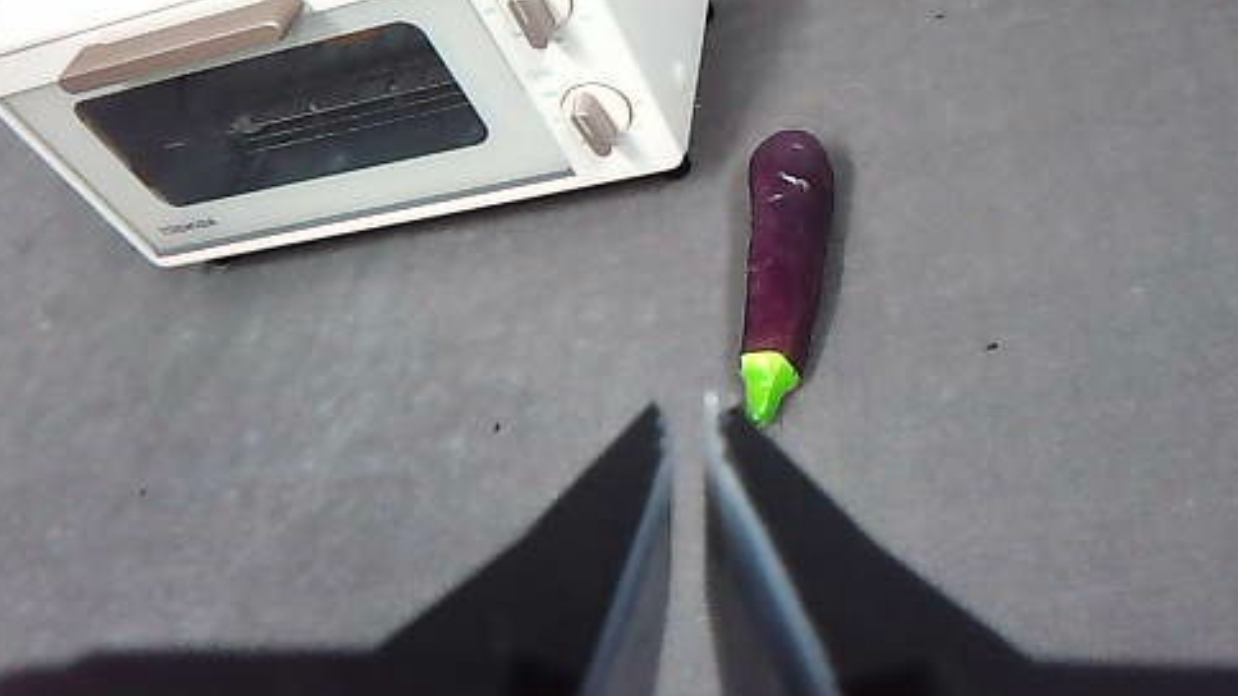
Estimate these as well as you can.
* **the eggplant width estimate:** 4 centimetres
